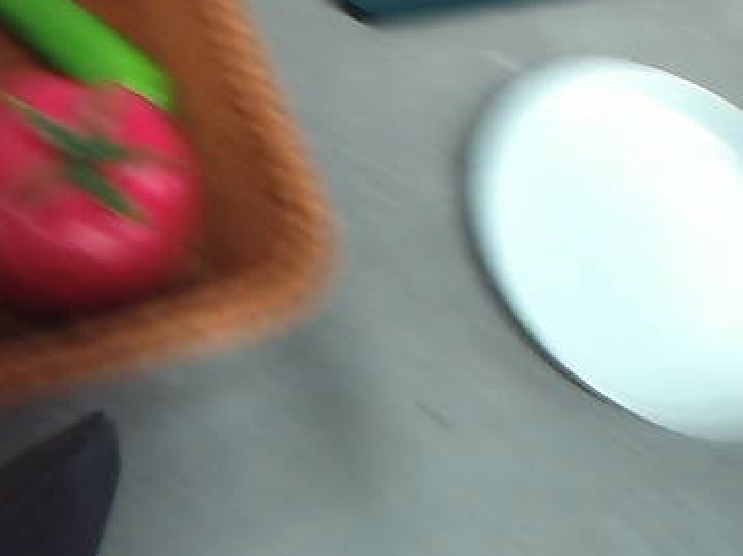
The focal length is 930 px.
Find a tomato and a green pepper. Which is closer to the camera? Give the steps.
Tomato: pixel (66, 189), depth ≈ 29.0 cm
Green pepper: pixel (33, 13), depth ≈ 35.8 cm
Comparison: 29.0 < 35.8
Answer: tomato
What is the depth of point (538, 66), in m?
0.481
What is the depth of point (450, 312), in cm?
39.8
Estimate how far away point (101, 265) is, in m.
0.291
